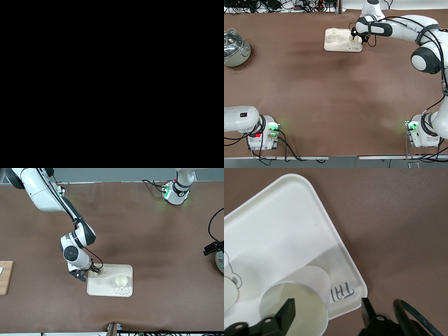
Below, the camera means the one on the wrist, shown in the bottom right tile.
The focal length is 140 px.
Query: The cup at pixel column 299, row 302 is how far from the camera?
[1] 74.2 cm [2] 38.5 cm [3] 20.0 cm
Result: 3
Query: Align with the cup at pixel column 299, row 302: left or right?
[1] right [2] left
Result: 2
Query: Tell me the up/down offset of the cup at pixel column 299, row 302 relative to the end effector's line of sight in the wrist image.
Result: Down by 1.9 cm
